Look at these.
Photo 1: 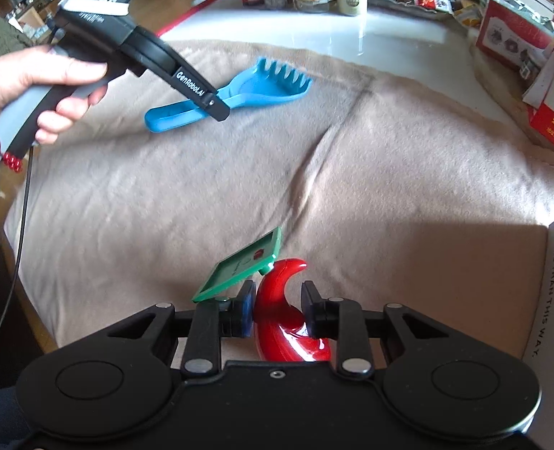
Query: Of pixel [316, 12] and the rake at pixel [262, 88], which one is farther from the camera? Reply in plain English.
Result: Out of the rake at pixel [262, 88] and pixel [316, 12], the one further from the camera is pixel [316, 12].
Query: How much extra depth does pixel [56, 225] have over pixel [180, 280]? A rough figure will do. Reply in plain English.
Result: Subtracting the depth of pixel [180, 280] from that of pixel [56, 225] gives 58 mm.
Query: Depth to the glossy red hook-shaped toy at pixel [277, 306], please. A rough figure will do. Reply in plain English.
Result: The image puts the glossy red hook-shaped toy at pixel [277, 306] at a depth of 119 mm.
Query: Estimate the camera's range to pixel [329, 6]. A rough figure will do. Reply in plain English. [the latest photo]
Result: From where the picture was taken, pixel [329, 6] is about 380 mm away.
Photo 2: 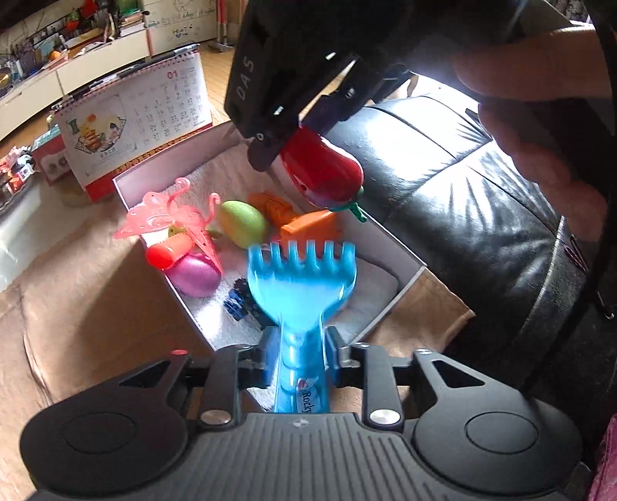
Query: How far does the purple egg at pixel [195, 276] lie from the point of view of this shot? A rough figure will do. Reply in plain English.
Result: Along the camera's viewing axis, the purple egg at pixel [195, 276] is 286 mm out.
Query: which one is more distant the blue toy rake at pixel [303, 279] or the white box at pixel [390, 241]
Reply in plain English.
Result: Between the blue toy rake at pixel [303, 279] and the white box at pixel [390, 241], the object deeper in the scene is the white box.
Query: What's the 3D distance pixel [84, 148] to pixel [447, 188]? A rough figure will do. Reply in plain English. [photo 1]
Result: The Euclidean distance from pixel [84, 148] to pixel [447, 188] measures 494 mm.
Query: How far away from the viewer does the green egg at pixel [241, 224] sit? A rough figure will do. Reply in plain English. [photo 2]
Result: Seen from the camera, the green egg at pixel [241, 224] lies at a depth of 328 mm.
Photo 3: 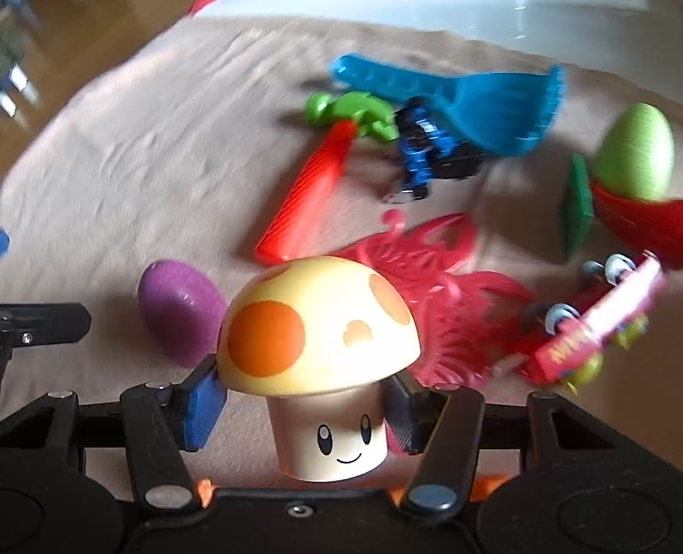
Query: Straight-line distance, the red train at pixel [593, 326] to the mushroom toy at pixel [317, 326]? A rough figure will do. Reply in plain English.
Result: The vector from the red train at pixel [593, 326] to the mushroom toy at pixel [317, 326] has a length of 142 mm.
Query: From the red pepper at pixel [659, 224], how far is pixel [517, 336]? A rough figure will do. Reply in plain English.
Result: A string stretched from the red pepper at pixel [659, 224] to pixel [517, 336] would measure 104 mm.
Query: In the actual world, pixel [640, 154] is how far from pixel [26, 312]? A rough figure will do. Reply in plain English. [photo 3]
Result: As the crow flies, pixel [640, 154] to pixel [26, 312] is 316 mm.
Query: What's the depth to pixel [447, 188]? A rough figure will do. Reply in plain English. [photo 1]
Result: Pixel [447, 188] has a depth from the camera of 220 mm.
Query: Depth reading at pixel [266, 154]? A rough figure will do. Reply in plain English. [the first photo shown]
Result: Pixel [266, 154] has a depth from the camera of 264 mm.
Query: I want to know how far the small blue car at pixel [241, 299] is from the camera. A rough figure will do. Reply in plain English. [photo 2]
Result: The scene depth at the small blue car at pixel [241, 299] is 295 mm.
